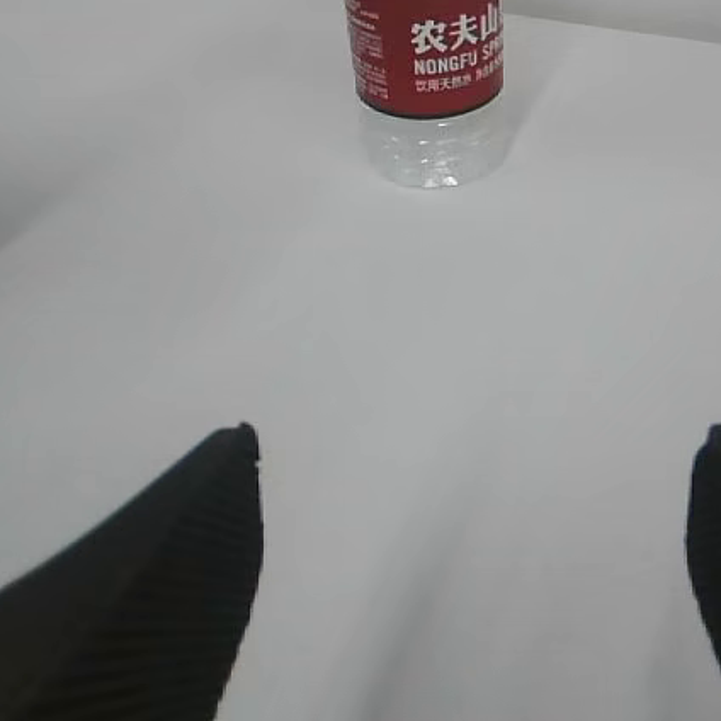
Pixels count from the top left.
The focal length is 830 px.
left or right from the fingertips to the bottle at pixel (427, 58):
left
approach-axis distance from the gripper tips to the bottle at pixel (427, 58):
22.2 centimeters
